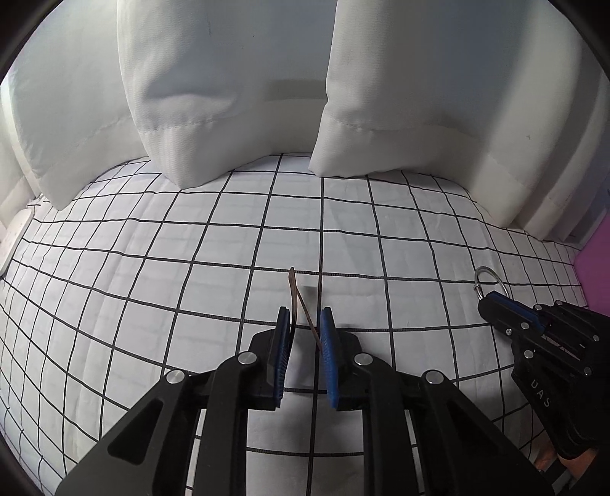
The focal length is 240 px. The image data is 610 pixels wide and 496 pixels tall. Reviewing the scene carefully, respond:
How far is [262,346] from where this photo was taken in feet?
0.301

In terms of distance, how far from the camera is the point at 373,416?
5.3cm

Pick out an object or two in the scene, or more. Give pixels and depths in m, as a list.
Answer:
- hair clip (293, 286): 0.149 m
- pillows (229, 95): 0.157 m
- checked bedsheet (191, 305): 0.137 m

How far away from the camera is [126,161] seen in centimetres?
24.6

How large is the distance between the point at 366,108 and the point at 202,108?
0.134 metres

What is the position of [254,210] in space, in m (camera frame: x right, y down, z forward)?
(-0.042, -0.038, 0.188)

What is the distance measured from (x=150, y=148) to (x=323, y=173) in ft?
0.585

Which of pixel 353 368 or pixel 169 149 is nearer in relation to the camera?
pixel 353 368

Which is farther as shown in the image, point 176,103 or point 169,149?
point 169,149

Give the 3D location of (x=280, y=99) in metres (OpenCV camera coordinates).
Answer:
(-0.025, -0.159, 0.198)

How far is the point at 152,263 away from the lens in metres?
0.152

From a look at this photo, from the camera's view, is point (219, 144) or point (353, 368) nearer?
point (353, 368)

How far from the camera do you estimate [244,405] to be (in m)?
0.063

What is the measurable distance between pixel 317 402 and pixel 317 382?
0.46 inches

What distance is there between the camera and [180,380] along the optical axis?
0.210 ft

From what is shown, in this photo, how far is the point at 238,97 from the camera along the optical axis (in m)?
0.163

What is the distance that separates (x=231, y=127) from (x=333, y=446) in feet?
0.821

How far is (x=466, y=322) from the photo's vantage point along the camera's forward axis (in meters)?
0.137
